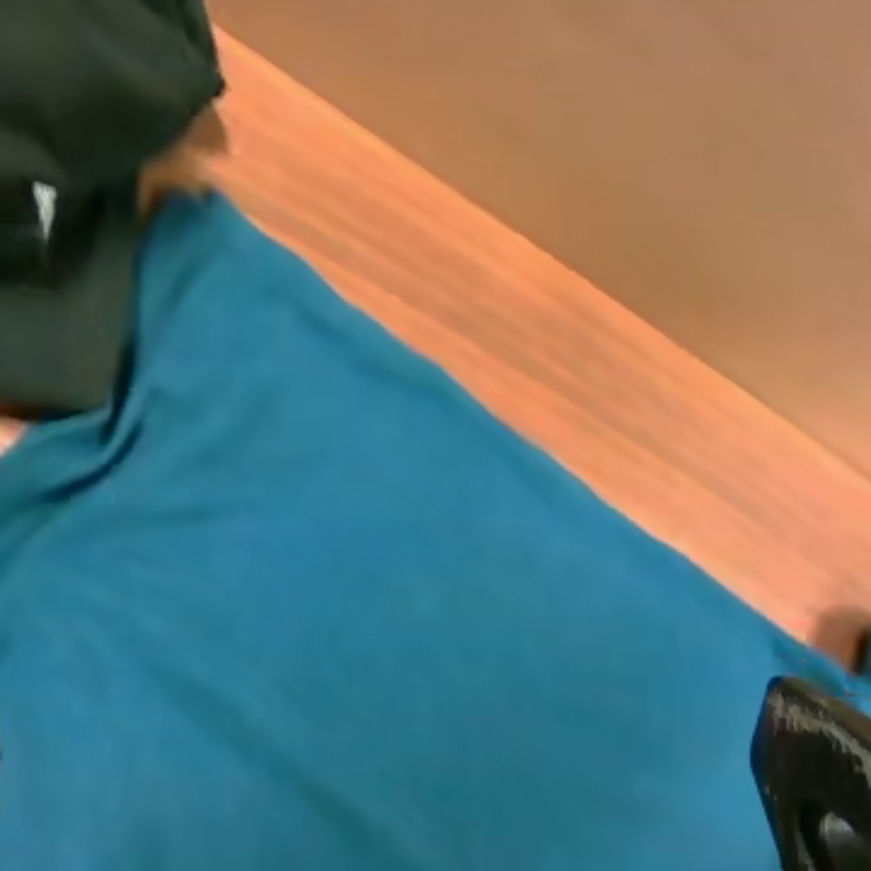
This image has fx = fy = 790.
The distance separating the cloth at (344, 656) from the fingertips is 231 millimetres.
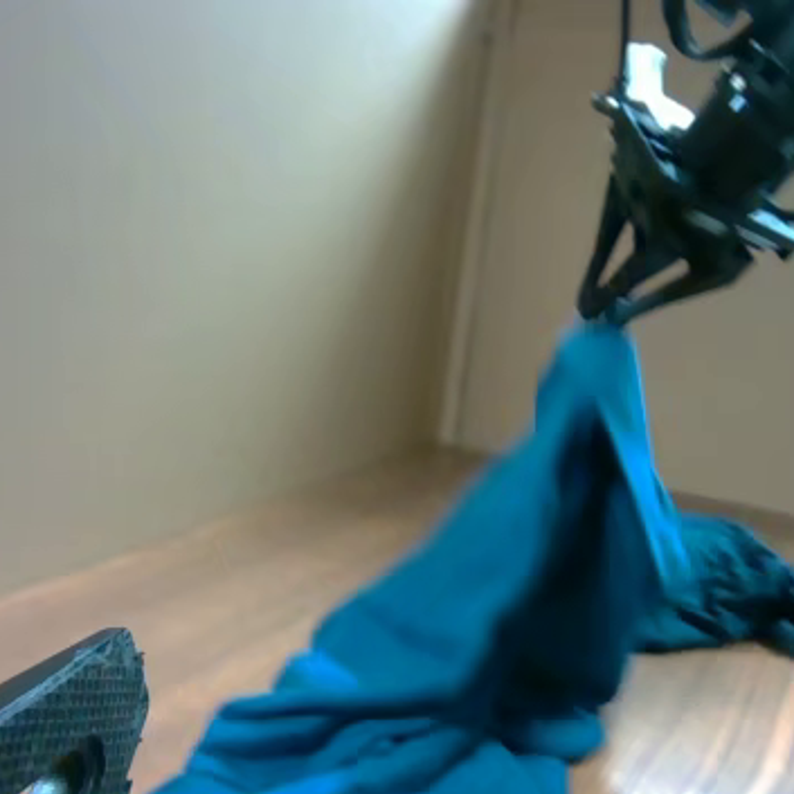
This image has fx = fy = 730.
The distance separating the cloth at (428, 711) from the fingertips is 333 millimetres.
